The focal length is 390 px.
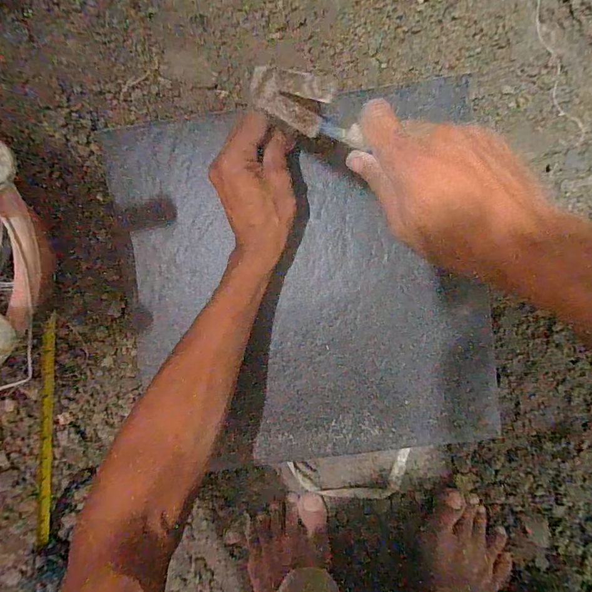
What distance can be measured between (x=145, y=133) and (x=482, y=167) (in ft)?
1.142

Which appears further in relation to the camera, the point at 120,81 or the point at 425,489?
the point at 425,489

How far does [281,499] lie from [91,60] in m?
0.536

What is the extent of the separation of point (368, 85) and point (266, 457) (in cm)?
43.2

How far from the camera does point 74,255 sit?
1.434 ft

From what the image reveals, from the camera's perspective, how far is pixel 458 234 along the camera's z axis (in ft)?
0.801

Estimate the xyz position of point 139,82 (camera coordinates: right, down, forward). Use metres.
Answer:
(-0.167, -0.228, 0.417)

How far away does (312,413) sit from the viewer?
446 millimetres

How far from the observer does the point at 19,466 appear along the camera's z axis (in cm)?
46.9

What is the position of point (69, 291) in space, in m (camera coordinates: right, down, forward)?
(-0.256, -0.005, 0.439)

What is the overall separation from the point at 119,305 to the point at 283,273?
19.3 centimetres

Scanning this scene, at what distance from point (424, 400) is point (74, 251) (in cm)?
42.9

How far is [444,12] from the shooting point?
16.02 inches

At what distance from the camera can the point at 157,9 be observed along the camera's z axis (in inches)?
15.81

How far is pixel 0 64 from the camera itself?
15.07 inches

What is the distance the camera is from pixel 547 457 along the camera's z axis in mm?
453

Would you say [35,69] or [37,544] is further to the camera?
[37,544]

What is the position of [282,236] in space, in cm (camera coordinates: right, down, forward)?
(-1.3, -5.6, 36.7)

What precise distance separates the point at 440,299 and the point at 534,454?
21.9 centimetres

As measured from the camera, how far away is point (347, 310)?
432 millimetres
